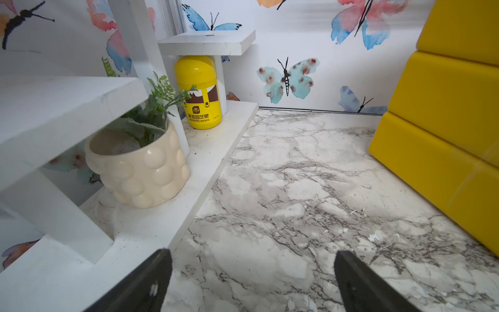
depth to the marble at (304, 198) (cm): 24.6
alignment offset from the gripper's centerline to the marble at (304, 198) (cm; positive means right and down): [7.4, 6.9]
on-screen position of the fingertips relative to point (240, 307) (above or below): above
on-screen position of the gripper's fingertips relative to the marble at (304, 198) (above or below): below
